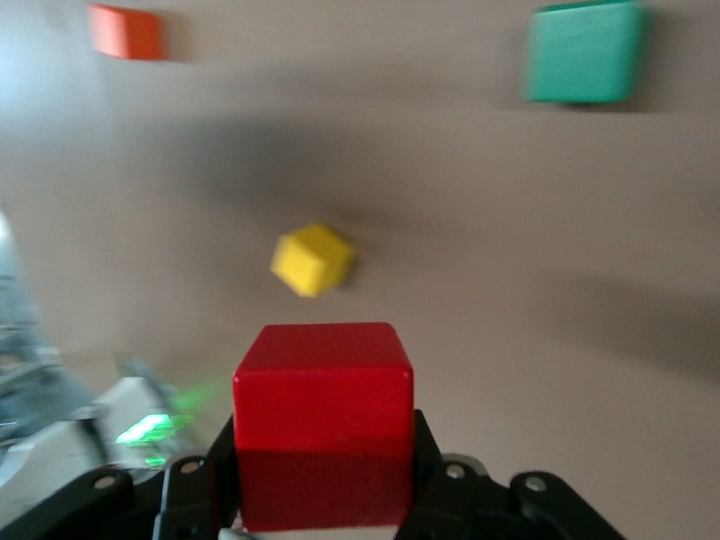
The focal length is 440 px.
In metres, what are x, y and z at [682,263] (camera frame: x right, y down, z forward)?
(0.209, -0.005, 0.282)

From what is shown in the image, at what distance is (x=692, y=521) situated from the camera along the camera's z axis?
336 mm

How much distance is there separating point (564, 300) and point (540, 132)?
0.423ft

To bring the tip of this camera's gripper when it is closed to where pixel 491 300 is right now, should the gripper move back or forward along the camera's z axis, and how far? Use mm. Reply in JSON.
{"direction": "forward", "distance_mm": 211}

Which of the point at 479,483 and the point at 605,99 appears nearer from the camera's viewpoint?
the point at 479,483

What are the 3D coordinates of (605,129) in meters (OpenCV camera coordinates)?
(0.159, -0.093, 0.282)

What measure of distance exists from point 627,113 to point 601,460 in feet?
0.910

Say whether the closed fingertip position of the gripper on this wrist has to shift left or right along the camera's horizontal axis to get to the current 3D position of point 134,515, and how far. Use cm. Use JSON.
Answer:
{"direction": "left", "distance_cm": 4.4}

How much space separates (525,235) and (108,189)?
69.0 cm

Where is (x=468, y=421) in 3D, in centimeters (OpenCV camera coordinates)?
(10.6, 15.0, 43.4)

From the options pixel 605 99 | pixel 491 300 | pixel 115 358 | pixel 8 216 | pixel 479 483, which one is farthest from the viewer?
pixel 8 216

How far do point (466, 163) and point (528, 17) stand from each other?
106mm

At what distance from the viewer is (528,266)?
0.345 m

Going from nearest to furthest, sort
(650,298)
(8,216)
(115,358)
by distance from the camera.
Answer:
1. (650,298)
2. (115,358)
3. (8,216)

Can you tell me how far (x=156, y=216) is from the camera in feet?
2.171

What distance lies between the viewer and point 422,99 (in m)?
0.349

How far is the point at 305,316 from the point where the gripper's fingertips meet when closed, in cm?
37.1

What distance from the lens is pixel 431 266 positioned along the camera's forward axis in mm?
398

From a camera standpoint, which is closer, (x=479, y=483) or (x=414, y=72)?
(x=479, y=483)

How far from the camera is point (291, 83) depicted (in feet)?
1.383

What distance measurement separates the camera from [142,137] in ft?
2.011

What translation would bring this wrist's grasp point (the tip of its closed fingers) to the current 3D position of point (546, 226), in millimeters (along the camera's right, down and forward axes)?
(149, -94, 162)

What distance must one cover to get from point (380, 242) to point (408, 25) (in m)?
0.186

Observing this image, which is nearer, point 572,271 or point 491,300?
point 572,271

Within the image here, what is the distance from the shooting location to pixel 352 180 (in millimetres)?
418

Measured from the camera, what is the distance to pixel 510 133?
1.044 feet

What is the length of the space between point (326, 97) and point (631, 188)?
0.868 feet
